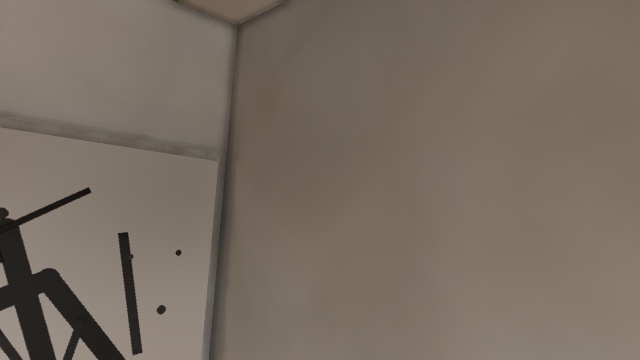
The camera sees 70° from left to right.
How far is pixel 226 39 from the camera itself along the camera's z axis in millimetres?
1580

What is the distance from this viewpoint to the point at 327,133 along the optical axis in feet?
3.92

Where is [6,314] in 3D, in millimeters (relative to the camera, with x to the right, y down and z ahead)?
(-716, 307, 1049)

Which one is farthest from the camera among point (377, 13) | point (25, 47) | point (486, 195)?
point (25, 47)

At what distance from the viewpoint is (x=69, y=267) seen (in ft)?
3.73

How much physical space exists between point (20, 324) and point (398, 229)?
89.8cm

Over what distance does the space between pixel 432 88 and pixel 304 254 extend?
21.12 inches

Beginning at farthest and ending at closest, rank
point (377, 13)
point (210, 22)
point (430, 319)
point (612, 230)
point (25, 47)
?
point (210, 22), point (25, 47), point (377, 13), point (430, 319), point (612, 230)

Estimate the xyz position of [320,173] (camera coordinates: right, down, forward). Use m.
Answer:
(0.001, -0.017, 1.199)

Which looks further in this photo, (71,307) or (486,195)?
(71,307)

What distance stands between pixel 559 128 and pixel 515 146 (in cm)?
7.8

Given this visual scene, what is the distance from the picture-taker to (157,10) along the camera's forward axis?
141.9 cm

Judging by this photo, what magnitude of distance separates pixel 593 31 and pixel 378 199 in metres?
0.52

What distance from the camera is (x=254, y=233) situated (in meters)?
1.39

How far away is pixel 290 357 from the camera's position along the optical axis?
3.956 ft

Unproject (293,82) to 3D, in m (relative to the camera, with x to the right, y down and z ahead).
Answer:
(-0.077, -0.283, 1.331)

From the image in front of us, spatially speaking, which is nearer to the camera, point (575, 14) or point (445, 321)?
point (575, 14)

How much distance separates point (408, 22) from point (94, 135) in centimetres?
84.5

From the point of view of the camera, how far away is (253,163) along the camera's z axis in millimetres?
1439

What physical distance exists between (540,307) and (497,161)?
0.26 metres

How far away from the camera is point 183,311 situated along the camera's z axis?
1.33m

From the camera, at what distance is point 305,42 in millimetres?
1309

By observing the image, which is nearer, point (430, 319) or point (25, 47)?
point (430, 319)
